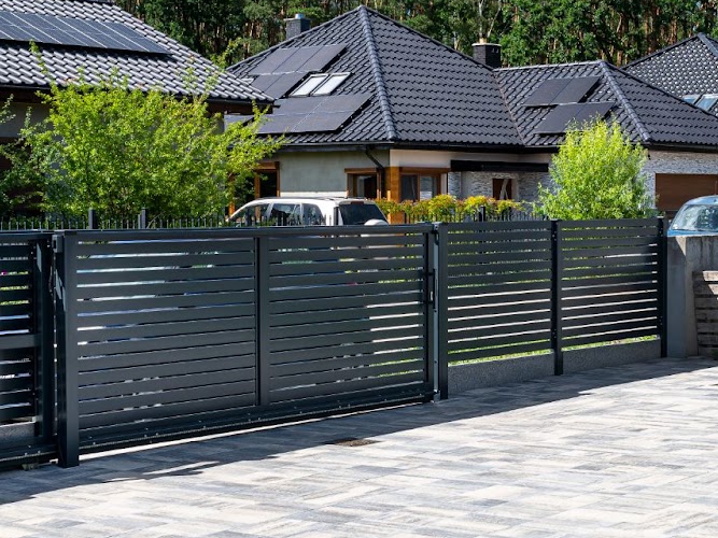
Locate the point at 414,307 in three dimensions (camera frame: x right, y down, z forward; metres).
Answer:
(0.50, 0.34, 12.97)

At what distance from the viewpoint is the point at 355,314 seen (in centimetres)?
1235

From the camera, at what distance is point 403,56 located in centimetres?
3649

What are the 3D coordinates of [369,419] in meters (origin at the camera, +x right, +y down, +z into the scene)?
(0.09, 1.24, 12.12)

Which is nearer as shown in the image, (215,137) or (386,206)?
(215,137)

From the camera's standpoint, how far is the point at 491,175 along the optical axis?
3497cm

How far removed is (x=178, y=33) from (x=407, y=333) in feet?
176

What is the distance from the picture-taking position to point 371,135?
32.0 meters

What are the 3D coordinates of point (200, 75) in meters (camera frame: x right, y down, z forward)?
(-2.59, -3.17, 24.13)

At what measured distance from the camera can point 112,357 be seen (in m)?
10.4

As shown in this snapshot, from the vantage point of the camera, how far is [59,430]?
32.9 feet

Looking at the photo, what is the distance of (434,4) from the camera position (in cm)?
6568

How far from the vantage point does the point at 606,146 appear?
2242cm

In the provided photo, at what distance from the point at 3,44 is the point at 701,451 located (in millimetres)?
15671

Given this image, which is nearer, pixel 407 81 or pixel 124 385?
pixel 124 385

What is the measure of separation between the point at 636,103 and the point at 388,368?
85.1 ft

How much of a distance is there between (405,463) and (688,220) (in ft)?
52.8

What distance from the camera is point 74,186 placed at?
16081 millimetres

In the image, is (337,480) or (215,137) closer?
(337,480)

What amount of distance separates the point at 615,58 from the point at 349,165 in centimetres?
3096

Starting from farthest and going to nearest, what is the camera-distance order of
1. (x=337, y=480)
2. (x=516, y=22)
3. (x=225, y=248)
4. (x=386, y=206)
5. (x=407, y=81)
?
(x=516, y=22), (x=407, y=81), (x=386, y=206), (x=225, y=248), (x=337, y=480)

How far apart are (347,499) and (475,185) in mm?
26159

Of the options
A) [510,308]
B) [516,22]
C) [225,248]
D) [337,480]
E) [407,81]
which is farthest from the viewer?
[516,22]
